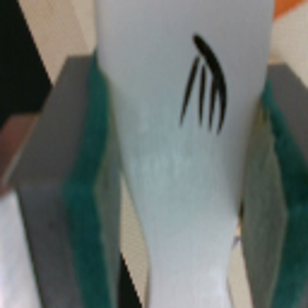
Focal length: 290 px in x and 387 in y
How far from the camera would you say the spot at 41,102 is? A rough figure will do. About 26 cm from the camera.
